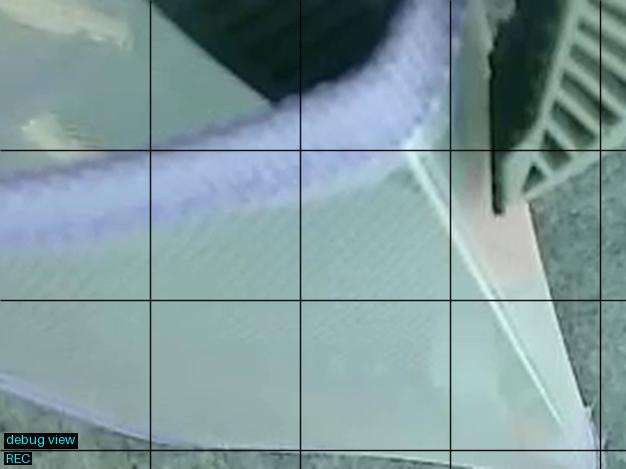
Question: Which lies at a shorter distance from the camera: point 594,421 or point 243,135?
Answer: point 243,135

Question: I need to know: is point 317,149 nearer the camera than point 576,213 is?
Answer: yes

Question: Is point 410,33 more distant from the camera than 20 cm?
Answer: no

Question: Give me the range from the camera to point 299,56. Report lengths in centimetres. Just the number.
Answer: 11.4

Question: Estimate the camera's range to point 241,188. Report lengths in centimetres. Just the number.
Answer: 11.1

